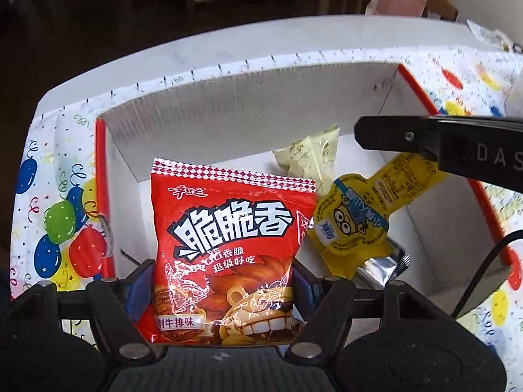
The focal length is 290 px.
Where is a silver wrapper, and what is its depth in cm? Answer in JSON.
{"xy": [380, 267], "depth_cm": 22.3}
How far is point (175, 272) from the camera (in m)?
0.128
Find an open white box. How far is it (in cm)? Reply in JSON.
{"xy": [244, 106], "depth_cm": 24.5}
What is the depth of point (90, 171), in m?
0.312
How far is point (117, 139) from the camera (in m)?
0.238
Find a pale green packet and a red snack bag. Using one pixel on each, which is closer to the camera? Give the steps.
Pale green packet: at (314, 152), depth: about 24.0 cm
Red snack bag: at (230, 247), depth: about 13.1 cm
Compare the depths: 13.1 < 24.0
Closer to the camera: red snack bag
